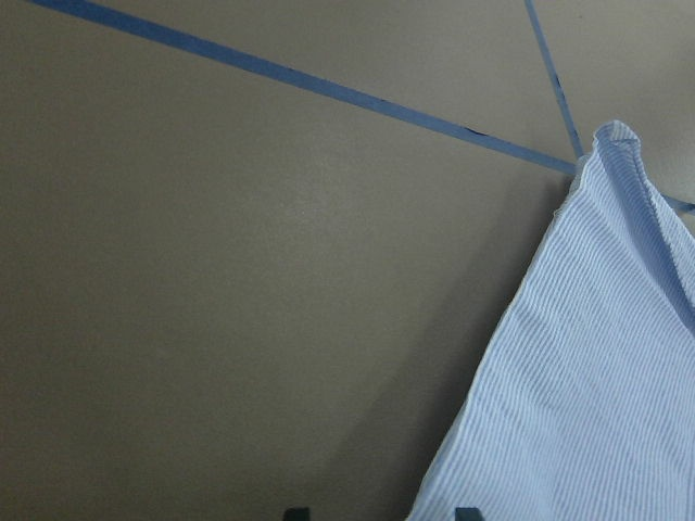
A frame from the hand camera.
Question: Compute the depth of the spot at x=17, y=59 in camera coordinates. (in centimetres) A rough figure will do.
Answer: 17 cm

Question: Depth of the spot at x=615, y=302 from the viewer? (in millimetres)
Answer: 273 mm

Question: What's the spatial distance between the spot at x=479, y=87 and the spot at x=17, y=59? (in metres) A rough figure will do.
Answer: 0.24 m

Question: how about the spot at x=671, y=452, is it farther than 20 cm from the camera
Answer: yes

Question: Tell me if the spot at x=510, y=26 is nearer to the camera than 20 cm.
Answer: no

